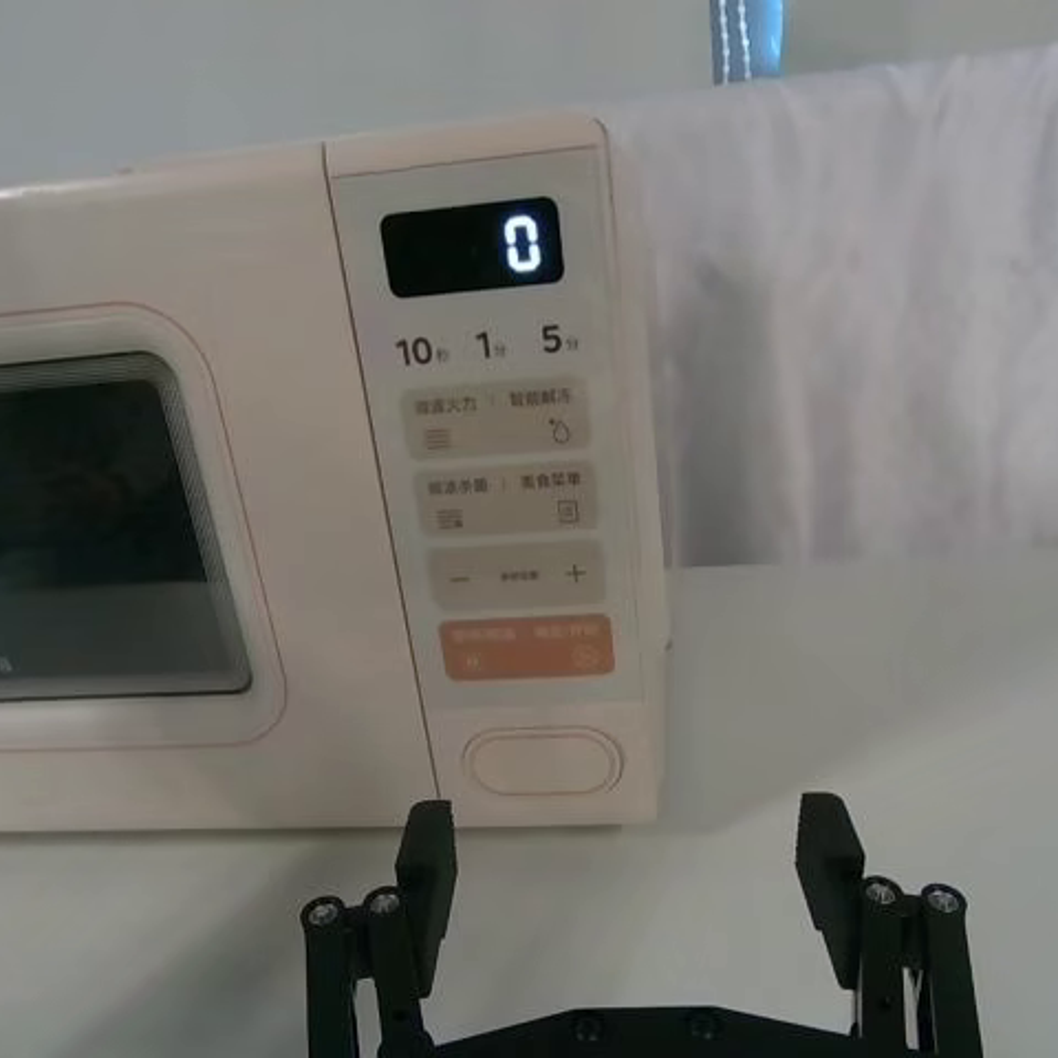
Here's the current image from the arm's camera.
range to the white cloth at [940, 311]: 59 centimetres.
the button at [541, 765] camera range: 31 centimetres.
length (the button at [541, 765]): 6 centimetres.
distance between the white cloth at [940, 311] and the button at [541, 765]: 45 centimetres.
